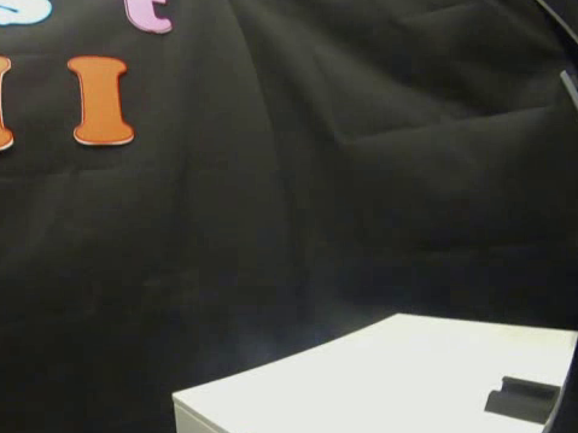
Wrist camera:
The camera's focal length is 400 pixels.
depth of the spot at (232, 293):
116 cm
depth of the spot at (262, 158):
132 cm
depth of the spot at (237, 138):
127 cm
depth of the spot at (397, 145):
111 cm
depth of the spot at (120, 47):
106 cm
depth of the spot at (147, 128):
107 cm
